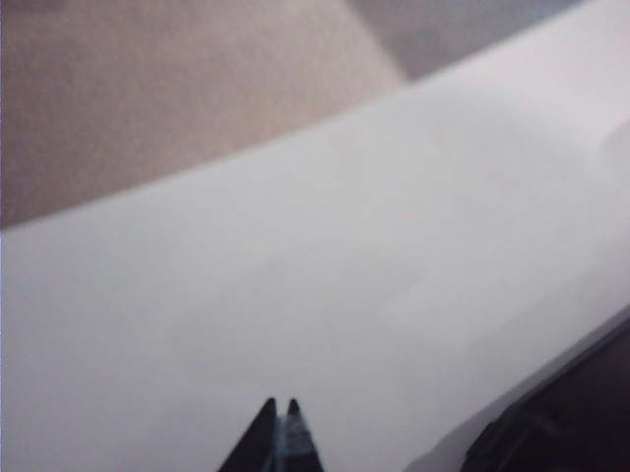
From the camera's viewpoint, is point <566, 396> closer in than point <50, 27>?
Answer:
yep
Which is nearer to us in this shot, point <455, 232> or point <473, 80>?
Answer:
point <455, 232>
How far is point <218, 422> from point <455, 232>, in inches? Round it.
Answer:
5
